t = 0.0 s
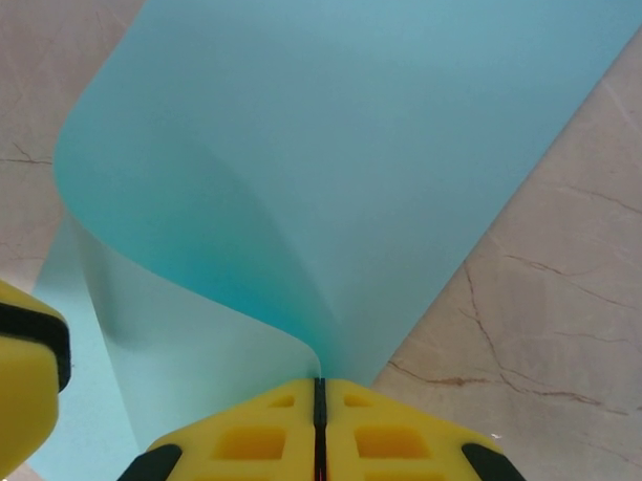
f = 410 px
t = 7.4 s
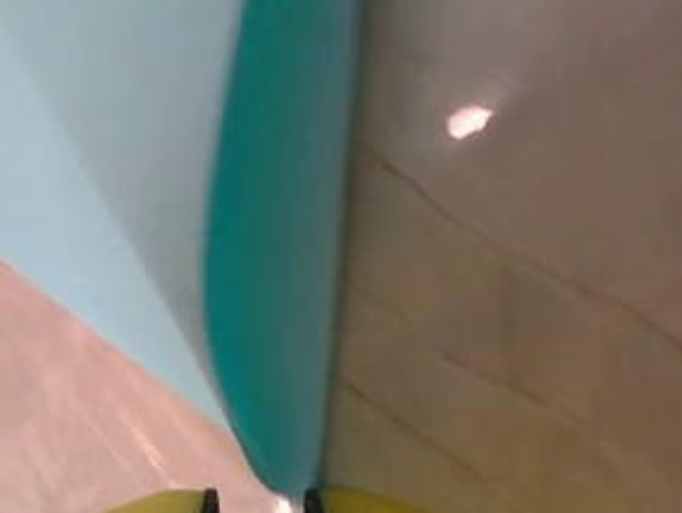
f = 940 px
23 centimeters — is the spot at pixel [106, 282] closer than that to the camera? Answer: Yes
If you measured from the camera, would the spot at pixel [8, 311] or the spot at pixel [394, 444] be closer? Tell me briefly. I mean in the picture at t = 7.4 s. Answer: Going with the spot at pixel [394, 444].
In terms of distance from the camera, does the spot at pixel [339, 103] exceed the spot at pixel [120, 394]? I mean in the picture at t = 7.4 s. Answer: No
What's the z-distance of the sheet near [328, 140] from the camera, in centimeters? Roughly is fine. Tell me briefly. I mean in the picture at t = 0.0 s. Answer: Roughly 9 centimeters.
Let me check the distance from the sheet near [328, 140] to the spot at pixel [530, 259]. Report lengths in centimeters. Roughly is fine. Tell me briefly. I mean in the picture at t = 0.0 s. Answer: 5 centimeters
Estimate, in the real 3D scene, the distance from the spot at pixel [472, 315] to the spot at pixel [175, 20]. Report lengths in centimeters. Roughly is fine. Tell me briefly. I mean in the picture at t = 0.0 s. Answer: It's about 10 centimeters.
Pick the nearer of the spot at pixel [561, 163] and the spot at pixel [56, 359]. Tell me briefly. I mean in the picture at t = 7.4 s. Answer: The nearer one is the spot at pixel [561, 163].
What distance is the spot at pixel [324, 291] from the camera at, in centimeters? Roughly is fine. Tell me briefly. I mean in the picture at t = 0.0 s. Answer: Roughly 10 centimeters.
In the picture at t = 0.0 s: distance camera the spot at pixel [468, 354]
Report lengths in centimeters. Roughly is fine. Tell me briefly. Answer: The camera is 9 centimeters from the spot at pixel [468, 354].
